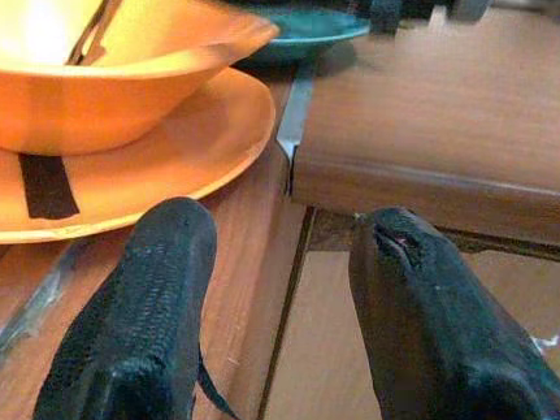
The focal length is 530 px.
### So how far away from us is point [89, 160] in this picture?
22.6 cm

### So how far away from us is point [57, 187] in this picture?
20.0 cm

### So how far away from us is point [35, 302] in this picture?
16.7 cm

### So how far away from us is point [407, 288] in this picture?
7.7 cm

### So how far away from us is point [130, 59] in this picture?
28.7 cm

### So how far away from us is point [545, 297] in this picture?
34.6 cm

